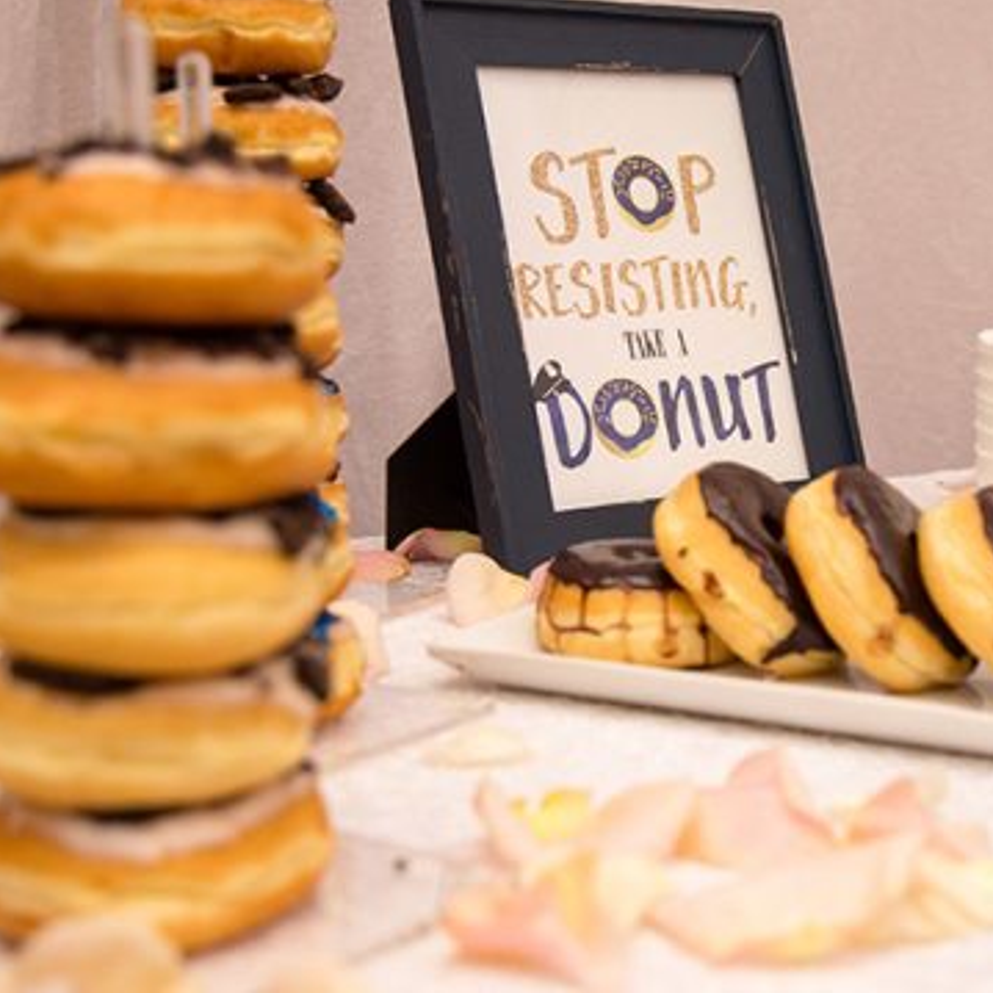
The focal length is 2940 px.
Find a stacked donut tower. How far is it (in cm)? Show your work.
Position in the image: (147, 526)
Endpoints: (131, 20), (164, 933)
Size in the image = sqrt((164 - 131)^2 + (933 - 20)^2) = 914 px
Actual size: about 23.1 cm
Distance from the camera = focal length * actual size / size in the image = 2940 * 23.1 / 914 = 74.3 cm
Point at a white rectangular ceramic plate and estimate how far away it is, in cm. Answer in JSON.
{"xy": [795, 701], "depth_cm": 96.5}
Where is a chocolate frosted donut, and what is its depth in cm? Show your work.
Position in the image: (872, 579)
Endpoints: (820, 479), (927, 687)
Size in the image = sqrt((927 - 820)^2 + (687 - 479)^2) = 234 px
Actual size: about 7.8 cm
Distance from the camera = focal length * actual size / size in the image = 2940 * 7.8 / 234 = 98.0 cm
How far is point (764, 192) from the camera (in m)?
1.36
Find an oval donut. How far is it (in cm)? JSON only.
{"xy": [139, 419], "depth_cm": 72.8}
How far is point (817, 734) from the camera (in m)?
0.97
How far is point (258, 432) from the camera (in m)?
0.74
